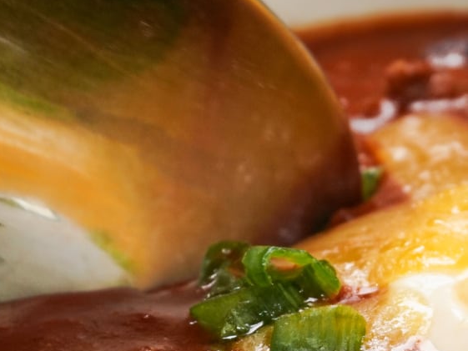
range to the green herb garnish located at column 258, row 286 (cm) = 21
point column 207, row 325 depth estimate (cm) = 21
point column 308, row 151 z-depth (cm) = 25
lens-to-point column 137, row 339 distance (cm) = 21
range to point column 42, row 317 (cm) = 22
